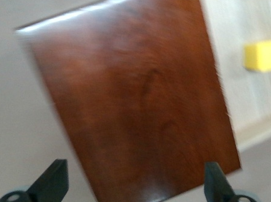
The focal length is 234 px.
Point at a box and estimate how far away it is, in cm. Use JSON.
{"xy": [134, 93], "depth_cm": 35.4}
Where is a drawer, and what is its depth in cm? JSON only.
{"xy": [249, 22], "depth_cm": 46.0}
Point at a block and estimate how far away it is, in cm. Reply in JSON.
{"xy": [263, 56], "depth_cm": 43.5}
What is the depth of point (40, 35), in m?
0.315
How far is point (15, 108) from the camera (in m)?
0.533
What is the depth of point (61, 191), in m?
0.140
